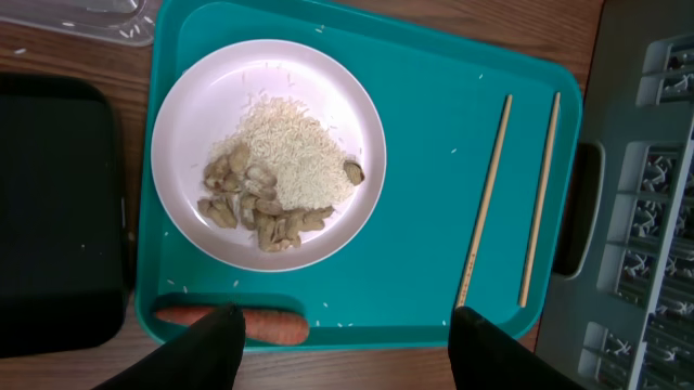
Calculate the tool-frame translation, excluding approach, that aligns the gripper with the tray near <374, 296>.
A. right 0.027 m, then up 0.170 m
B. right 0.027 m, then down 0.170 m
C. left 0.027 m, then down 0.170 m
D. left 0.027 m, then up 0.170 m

B

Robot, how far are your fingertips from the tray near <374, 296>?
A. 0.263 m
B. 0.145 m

A

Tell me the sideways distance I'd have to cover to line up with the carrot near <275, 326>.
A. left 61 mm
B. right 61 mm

A

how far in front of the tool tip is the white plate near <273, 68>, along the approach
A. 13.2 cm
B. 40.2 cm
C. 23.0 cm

C

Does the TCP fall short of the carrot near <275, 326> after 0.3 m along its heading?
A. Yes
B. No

B

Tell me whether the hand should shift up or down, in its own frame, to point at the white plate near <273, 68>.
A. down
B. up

B

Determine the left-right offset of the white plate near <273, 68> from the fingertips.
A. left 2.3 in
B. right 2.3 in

A

